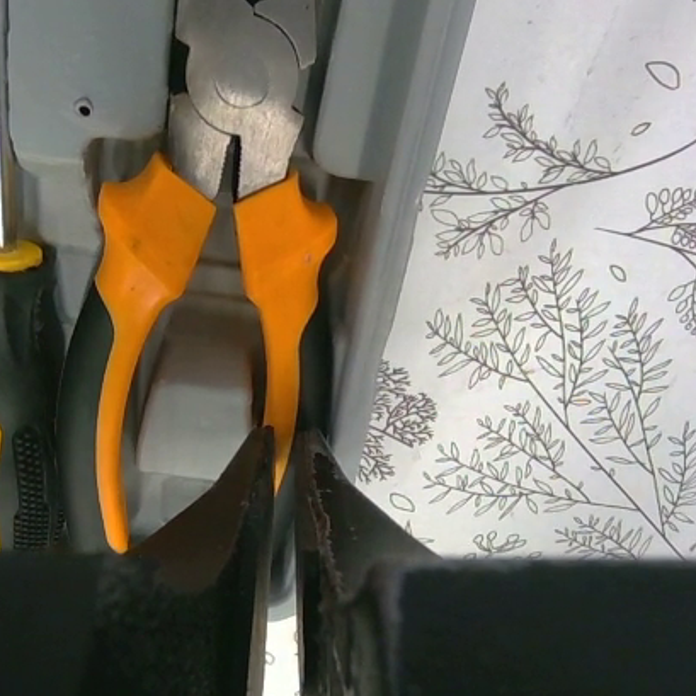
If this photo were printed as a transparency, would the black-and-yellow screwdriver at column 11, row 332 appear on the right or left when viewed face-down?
right
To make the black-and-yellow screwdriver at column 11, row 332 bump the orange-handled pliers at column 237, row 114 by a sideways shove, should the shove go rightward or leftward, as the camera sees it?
rightward
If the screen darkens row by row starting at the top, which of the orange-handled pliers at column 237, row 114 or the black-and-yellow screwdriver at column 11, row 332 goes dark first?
the orange-handled pliers
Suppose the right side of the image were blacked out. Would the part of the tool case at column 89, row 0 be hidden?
no
